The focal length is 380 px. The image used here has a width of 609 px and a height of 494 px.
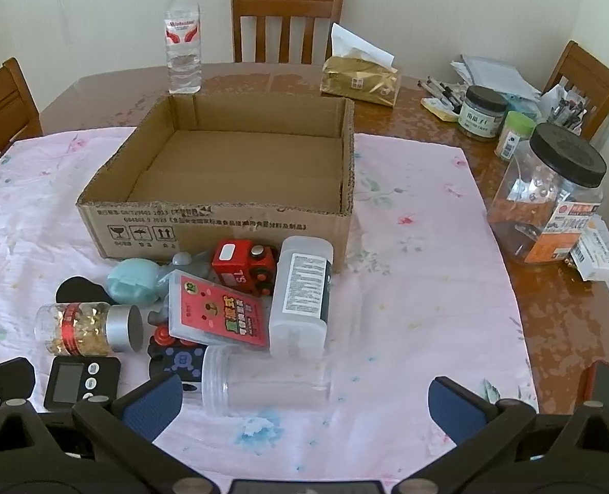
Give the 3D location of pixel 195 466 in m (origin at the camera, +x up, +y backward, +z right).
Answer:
(-0.156, -0.235, -0.080)

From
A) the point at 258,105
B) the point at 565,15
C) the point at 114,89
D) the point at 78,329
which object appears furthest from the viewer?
the point at 565,15

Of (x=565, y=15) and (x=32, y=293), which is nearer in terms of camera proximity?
(x=32, y=293)

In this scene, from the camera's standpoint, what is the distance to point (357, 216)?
0.422 m

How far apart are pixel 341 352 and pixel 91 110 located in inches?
24.92

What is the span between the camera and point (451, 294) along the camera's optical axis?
35.4 centimetres

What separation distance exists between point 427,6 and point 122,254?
1351 millimetres

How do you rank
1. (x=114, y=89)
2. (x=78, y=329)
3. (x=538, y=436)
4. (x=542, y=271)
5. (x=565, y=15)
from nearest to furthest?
(x=538, y=436) < (x=78, y=329) < (x=542, y=271) < (x=114, y=89) < (x=565, y=15)

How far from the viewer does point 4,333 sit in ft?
0.952

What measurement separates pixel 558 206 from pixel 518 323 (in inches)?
4.94

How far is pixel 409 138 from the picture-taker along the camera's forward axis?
0.558 m

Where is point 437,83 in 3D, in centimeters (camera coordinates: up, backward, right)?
(34.6, -71.1, 27.2)

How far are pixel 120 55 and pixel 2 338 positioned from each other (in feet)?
4.586

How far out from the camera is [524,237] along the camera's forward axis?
0.375 meters

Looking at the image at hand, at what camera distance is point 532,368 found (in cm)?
30.0

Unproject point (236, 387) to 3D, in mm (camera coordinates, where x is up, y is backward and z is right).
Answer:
(-109, -280, -53)

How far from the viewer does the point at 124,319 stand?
271mm

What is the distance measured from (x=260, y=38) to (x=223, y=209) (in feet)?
3.804

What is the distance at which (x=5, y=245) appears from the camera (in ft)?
1.204

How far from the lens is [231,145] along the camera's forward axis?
0.488 meters

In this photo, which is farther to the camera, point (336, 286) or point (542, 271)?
point (542, 271)

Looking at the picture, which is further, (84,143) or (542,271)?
(84,143)

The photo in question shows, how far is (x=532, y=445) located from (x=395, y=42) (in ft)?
4.849
